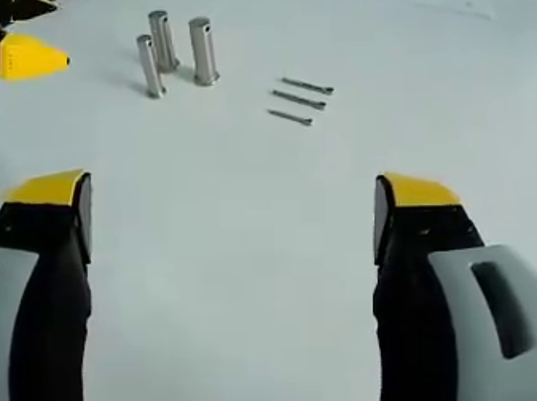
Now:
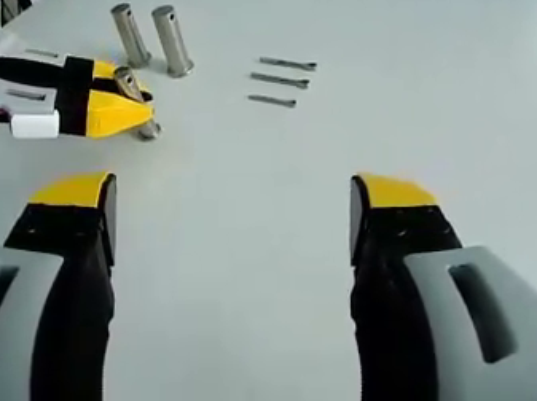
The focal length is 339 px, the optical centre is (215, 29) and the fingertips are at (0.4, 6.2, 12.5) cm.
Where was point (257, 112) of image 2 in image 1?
[277, 127]
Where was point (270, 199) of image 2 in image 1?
[282, 206]
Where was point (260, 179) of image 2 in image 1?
[275, 186]
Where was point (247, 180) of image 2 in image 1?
[263, 187]
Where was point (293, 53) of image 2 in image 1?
[313, 77]
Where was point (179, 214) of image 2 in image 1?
[196, 214]
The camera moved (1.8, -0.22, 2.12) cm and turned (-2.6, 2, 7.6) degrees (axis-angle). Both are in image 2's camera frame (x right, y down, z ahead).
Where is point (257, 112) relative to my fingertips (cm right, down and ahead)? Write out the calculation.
In image 1: (277, 127)
Lens distortion: too large to triangulate
Estimated depth ≈ 25.0 cm
Right of the camera ≈ 3.2 cm
Down from the camera ≈ 6.3 cm
From the fingertips = (right, down, depth) − fingertips = (3.2, 6.3, 25.0) − (0.4, 6.2, 12.5) = (2.8, 0.1, 12.5) cm
If I closed now, would that point be between the fingertips? no
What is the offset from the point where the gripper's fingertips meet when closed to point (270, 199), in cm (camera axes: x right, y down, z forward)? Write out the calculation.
In image 1: (282, 206)
Lens distortion: too large to triangulate
Estimated depth ≈ 18.4 cm
Right of the camera ≈ 3.3 cm
Down from the camera ≈ 10.3 cm
From the fingertips = (right, down, depth) − fingertips = (3.3, 10.3, 18.4) − (0.4, 6.2, 12.5) = (2.9, 4.1, 5.9) cm
If I closed now, would that point be between the fingertips? no
